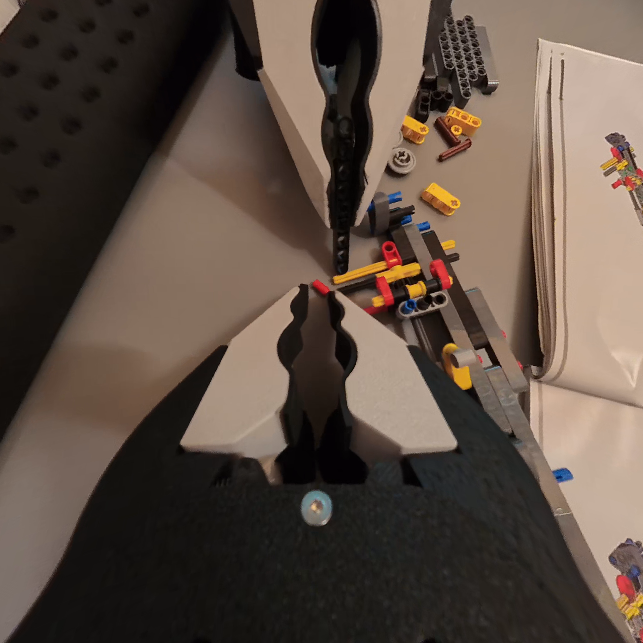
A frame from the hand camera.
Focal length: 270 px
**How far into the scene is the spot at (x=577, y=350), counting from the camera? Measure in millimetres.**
Its depth is about 142 millimeters.

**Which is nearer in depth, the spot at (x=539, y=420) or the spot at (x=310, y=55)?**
the spot at (x=310, y=55)

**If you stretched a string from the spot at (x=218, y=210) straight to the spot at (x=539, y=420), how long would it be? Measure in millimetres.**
Roughly 214 millimeters.

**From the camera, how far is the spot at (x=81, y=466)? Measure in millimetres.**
I'd estimate 127 millimeters.

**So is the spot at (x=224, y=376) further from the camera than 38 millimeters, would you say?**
yes

